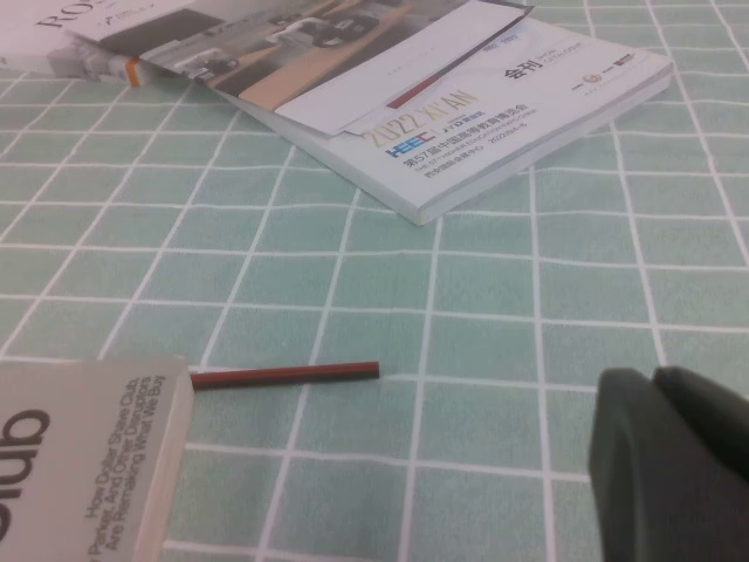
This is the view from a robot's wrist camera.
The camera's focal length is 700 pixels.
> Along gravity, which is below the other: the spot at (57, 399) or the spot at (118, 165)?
The spot at (118, 165)
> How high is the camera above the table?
22.3 centimeters
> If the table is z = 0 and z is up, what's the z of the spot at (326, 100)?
1.8 centimeters
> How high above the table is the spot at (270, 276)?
0.0 centimeters
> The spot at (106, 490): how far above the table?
2.4 centimeters
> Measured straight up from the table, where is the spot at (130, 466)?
2.4 centimeters
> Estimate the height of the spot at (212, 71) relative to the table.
2.3 centimeters
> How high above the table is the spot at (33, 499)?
2.4 centimeters
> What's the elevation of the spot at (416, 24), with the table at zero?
1.8 centimeters
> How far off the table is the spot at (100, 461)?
2.4 centimeters
